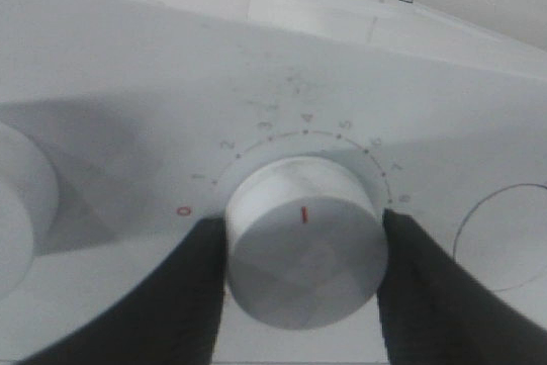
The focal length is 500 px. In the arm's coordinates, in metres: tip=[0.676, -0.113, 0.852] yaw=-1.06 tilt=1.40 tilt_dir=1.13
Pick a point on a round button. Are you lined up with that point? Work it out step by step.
Round button: pixel (307, 249)
Going straight down, the gripper lands at: (301, 253)
Gap right in the image ≈ 0.012 m
Gap up in the image ≈ -0.003 m
Image right, in the arm's axes = (cos(yaw), sin(yaw)) = (cos(-1.06), sin(-1.06)) = (0.489, -0.872)
Image up, in the arm's axes = (-sin(yaw), cos(yaw)) = (0.872, 0.489)
Move = gap right × image right + gap up × image up = 0.012 × (0.489, -0.872) + (-0.003) × (0.872, 0.489) = (0.003, -0.012) m
Target = tip + move = (0.676, -0.113) + (0.003, -0.012) = (0.679, -0.125) m
Distance to move = √(0.003² + (-0.012)²) = 0.012 m
Lined up (within 0.02 m)? 0.012 < 0.02, so yes
